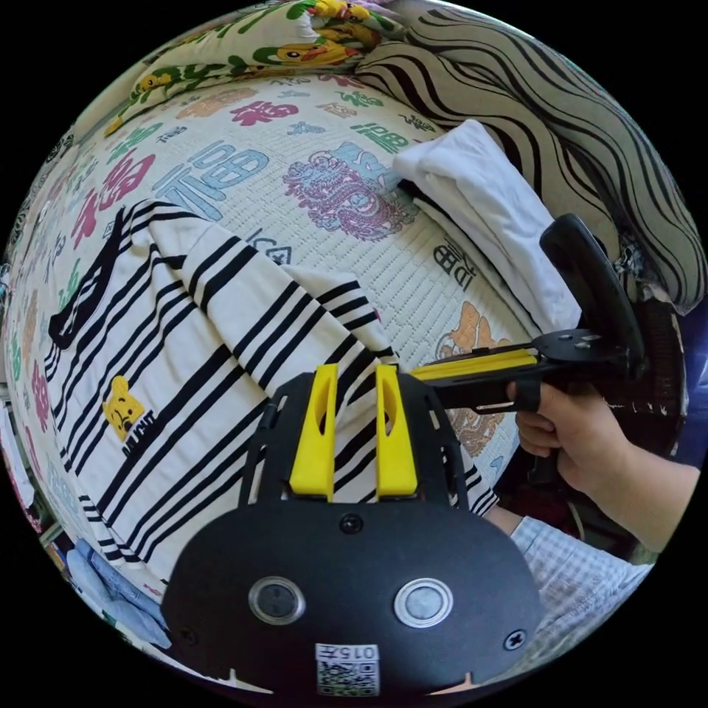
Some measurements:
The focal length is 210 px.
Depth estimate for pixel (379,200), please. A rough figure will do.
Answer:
Roughly 8 in.
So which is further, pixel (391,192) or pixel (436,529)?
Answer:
Pixel (391,192).
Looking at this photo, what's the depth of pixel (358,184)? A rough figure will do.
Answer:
Roughly 8 in.
